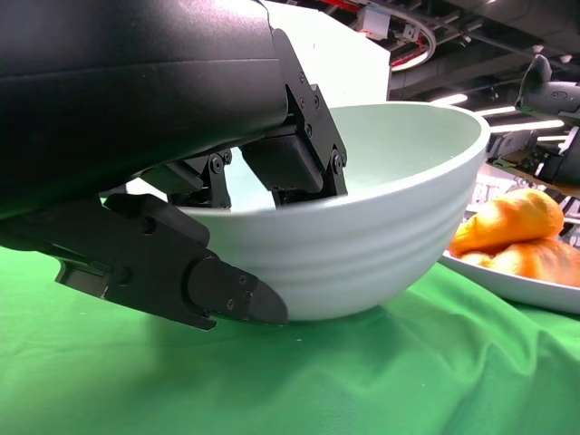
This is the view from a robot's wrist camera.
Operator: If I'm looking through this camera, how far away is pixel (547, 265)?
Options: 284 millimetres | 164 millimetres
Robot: 284 millimetres
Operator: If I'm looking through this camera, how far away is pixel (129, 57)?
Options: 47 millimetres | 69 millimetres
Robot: 69 millimetres
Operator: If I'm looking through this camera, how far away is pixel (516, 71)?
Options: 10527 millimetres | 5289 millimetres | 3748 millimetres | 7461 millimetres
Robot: 5289 millimetres
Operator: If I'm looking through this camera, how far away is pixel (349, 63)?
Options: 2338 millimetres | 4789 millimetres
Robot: 2338 millimetres
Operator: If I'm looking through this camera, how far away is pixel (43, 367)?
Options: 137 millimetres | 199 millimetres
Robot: 137 millimetres
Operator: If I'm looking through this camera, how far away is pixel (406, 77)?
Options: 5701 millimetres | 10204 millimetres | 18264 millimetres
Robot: 5701 millimetres
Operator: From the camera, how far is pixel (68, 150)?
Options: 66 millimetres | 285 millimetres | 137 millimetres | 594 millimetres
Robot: 66 millimetres
